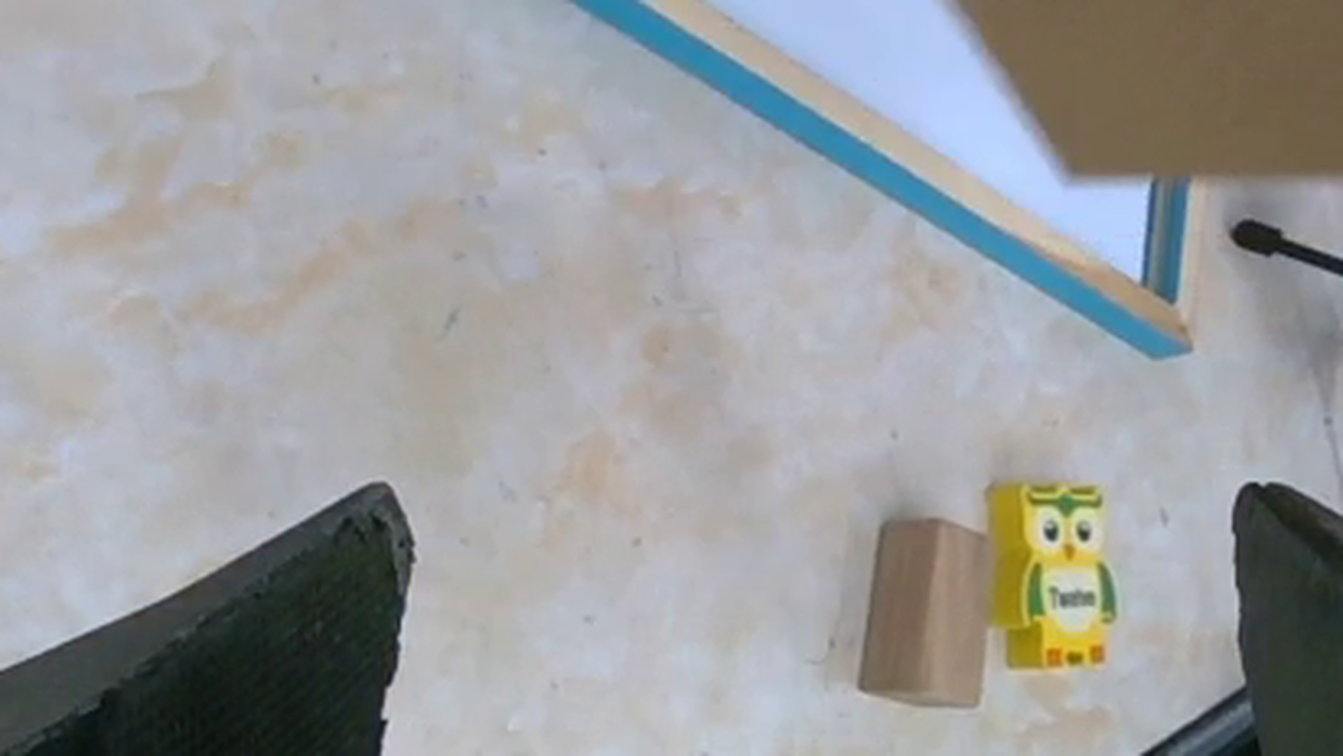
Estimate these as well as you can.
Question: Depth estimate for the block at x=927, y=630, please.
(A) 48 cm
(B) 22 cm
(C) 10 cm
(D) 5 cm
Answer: (A) 48 cm

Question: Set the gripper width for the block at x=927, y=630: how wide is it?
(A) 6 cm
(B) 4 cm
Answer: (B) 4 cm

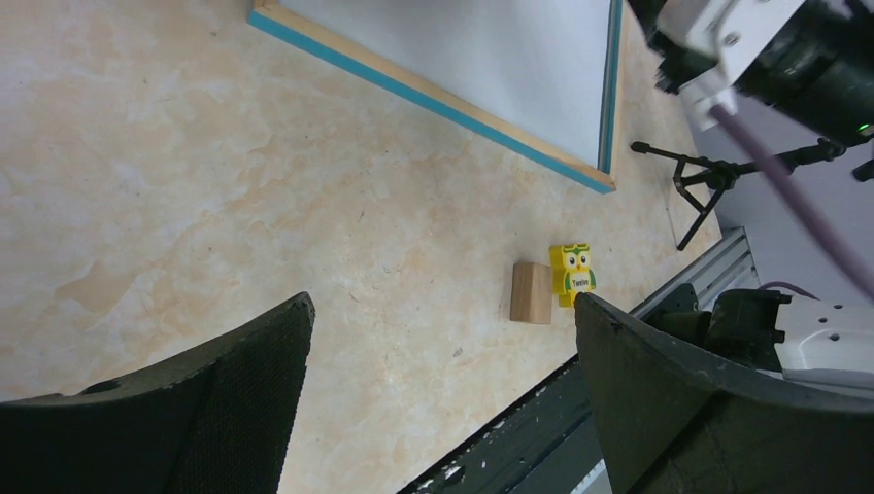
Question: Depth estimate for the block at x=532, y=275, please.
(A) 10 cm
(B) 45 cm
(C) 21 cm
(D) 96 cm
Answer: (B) 45 cm

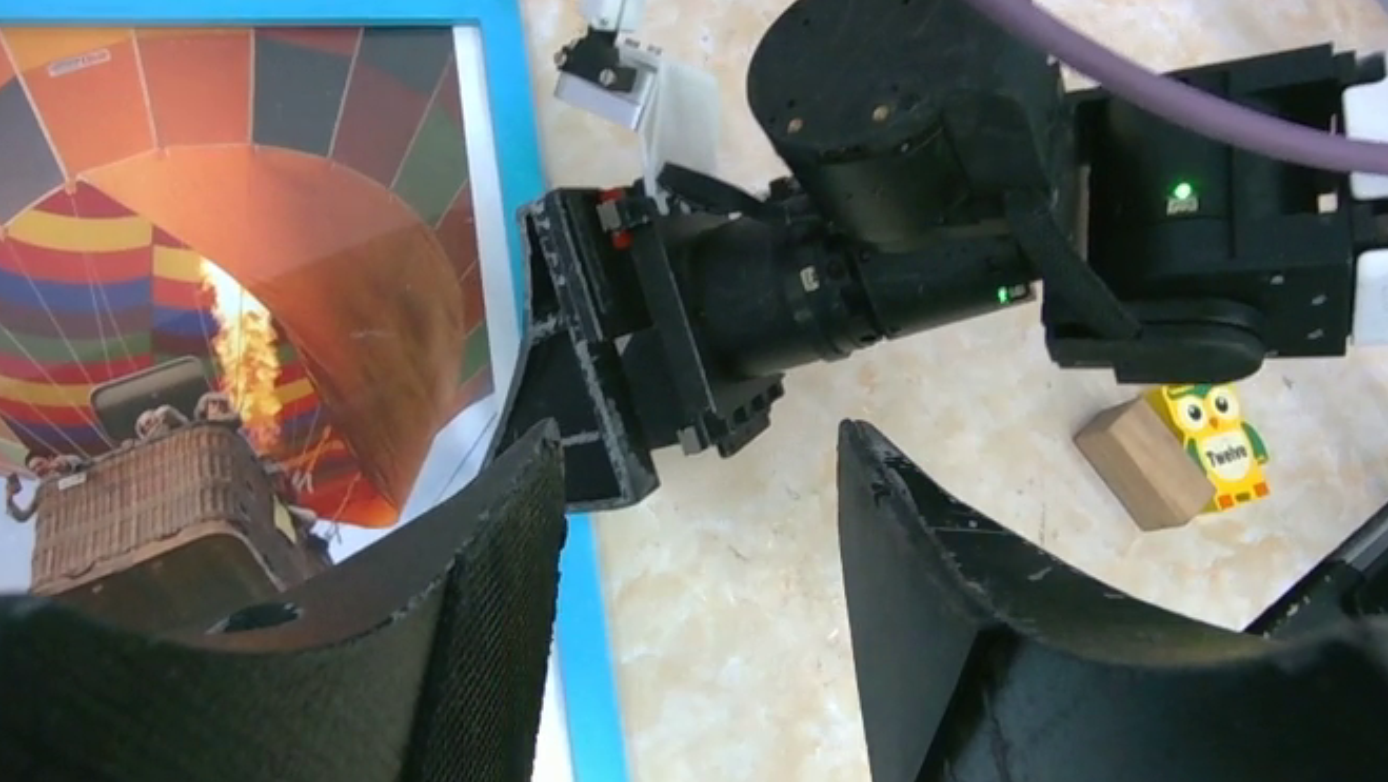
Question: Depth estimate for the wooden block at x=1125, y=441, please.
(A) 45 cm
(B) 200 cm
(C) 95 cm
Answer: (A) 45 cm

